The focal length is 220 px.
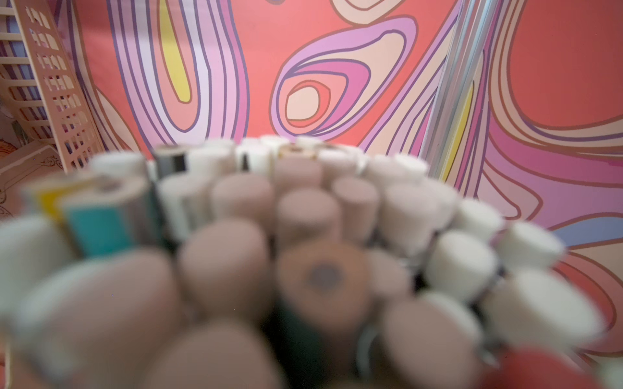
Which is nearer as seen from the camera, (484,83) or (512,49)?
(512,49)

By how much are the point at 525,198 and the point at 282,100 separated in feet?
1.256

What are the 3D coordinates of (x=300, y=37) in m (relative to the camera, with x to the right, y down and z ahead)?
(-0.001, -0.229, 0.341)

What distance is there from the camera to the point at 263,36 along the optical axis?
1.093 ft

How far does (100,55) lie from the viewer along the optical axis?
0.312 meters

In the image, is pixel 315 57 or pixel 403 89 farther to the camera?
pixel 403 89

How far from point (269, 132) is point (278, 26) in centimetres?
14.8

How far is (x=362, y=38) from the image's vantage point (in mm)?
354

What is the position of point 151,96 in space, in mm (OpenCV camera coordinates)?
(-234, -142, 340)

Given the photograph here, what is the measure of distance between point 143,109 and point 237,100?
145mm

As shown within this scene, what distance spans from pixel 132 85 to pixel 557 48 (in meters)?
0.573

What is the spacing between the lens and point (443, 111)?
39.2cm

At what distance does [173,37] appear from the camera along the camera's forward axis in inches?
12.48

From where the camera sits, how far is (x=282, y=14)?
32.7cm

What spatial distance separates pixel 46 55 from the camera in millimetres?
249

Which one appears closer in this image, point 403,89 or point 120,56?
point 120,56

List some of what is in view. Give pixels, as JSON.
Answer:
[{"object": "pencil cup", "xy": [303, 209]}]

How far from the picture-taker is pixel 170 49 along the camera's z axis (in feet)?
1.056
